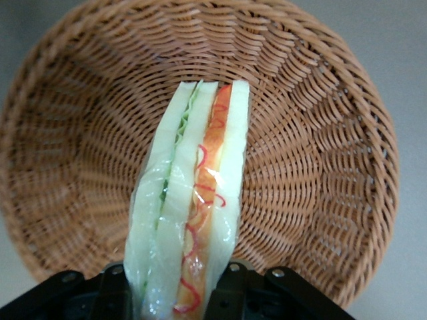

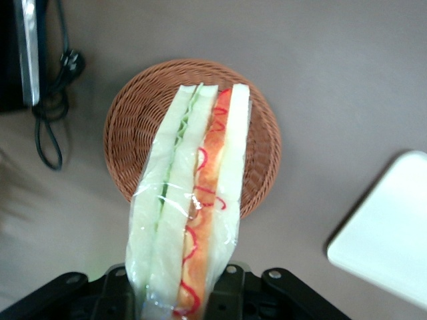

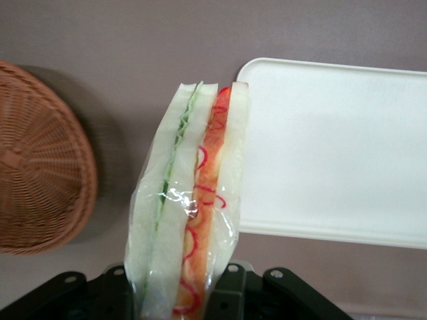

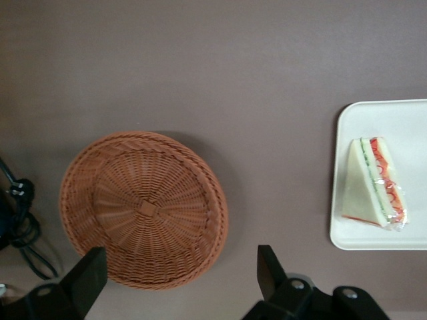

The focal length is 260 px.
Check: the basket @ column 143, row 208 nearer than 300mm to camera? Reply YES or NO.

NO.

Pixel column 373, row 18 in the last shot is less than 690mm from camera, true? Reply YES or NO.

YES.

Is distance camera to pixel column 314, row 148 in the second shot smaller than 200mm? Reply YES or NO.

NO.

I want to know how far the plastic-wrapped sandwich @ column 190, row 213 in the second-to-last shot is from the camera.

It's 126mm away.

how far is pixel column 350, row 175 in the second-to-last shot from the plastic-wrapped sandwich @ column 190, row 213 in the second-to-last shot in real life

I get 349mm.

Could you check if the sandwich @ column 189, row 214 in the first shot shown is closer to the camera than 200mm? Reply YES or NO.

YES.

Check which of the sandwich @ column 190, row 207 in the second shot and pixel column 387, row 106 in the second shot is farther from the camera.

It's pixel column 387, row 106 in the second shot.

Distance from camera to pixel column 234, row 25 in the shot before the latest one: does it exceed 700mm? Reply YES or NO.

NO.

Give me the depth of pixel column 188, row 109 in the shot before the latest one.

171mm.

